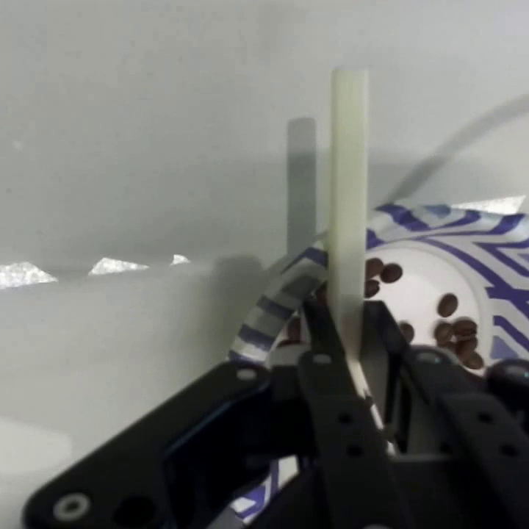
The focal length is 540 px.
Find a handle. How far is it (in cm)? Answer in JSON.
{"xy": [349, 161], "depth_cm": 14.8}
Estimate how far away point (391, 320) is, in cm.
15.0
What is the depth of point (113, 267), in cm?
17.5
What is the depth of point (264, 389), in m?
0.116
